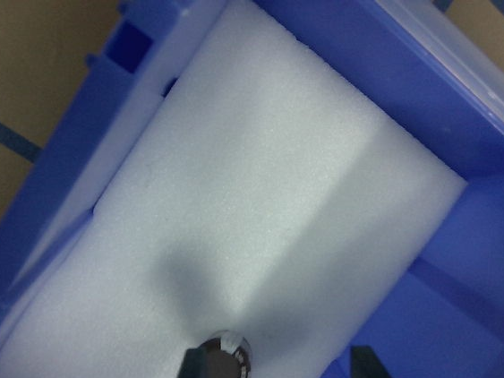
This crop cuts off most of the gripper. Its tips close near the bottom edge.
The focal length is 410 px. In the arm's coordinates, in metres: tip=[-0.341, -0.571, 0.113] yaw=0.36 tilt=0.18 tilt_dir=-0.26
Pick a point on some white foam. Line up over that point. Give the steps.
White foam: at (253, 224)
Spot straight below the gripper: (244, 283)
Gap right in the picture: about 0.006 m
Gap up in the picture: about 0.037 m
Picture right, in the arm's axes = (cos(yaw), sin(yaw)) = (cos(0.36), sin(0.36)) = (0.936, 0.352)
Picture up, in the arm's axes = (-sin(yaw), cos(yaw)) = (-0.352, 0.936)
Move = gap right * picture right + gap up * picture up = 0.006 * (0.936, 0.352) + 0.037 * (-0.352, 0.936) = (-0.007, 0.037) m
New position = tip + move = (-0.341, -0.571) + (-0.007, 0.037) = (-0.348, -0.534) m
Distance to move = sqrt((-0.007)^2 + 0.037^2) = 0.038 m
Lined up already (within 0.02 m)? 0.038 >= 0.02, so no
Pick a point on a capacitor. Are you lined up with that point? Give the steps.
Capacitor: at (226, 367)
Spot straight below the gripper: (244, 283)
Gap right in the picture: about -0.021 m
Gap up in the picture: about 0.013 m, after correcting for the viewing angle (in raw pixels, the point is below the landing spot)
Picture right, in the arm's axes = (cos(yaw), sin(yaw)) = (cos(0.36), sin(0.36)) = (0.936, 0.352)
Picture up, in the arm's axes = (-sin(yaw), cos(yaw)) = (-0.352, 0.936)
Move = gap right * picture right + gap up * picture up = -0.021 * (0.936, 0.352) + 0.013 * (-0.352, 0.936) = (-0.024, 0.005) m
New position = tip + move = (-0.341, -0.571) + (-0.024, 0.005) = (-0.365, -0.566) m
Distance to move = sqrt((-0.024)^2 + 0.005^2) = 0.025 m
Lined up (within 0.02 m)? 0.025 >= 0.02, so no
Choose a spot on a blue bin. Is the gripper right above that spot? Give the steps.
Blue bin: at (459, 107)
Spot straight below the gripper: (244, 283)
Gap right in the picture: about 0.099 m
Gap up in the picture: about 0.099 m
Picture right, in the arm's axes = (cos(yaw), sin(yaw)) = (cos(0.36), sin(0.36)) = (0.936, 0.352)
Picture up, in the arm's axes = (-sin(yaw), cos(yaw)) = (-0.352, 0.936)
Move = gap right * picture right + gap up * picture up = 0.099 * (0.936, 0.352) + 0.099 * (-0.352, 0.936) = (0.058, 0.128) m
New position = tip + move = (-0.341, -0.571) + (0.058, 0.128) = (-0.283, -0.443) m
Distance to move = sqrt(0.058^2 + 0.128^2) = 0.141 m
Lined up (within 0.02 m)? 0.141 >= 0.02, so no
